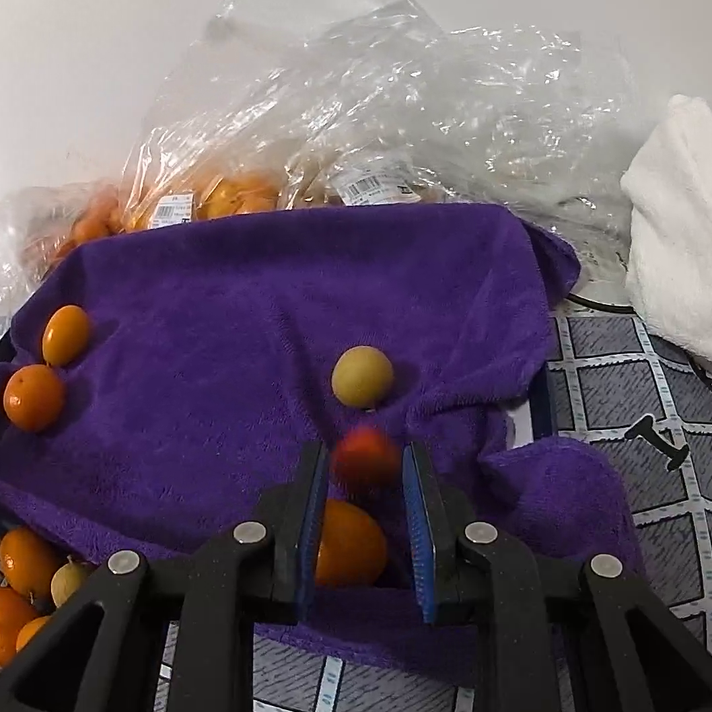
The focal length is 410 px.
- the yellow-green fruit at pixel (362, 376)_width (centimeters): 2.4
- depth of the small red fruit at pixel (363, 460) (centimeters): 12.8
- the small orange vs the yellow-green fruit at pixel (362, 376) closest: small orange
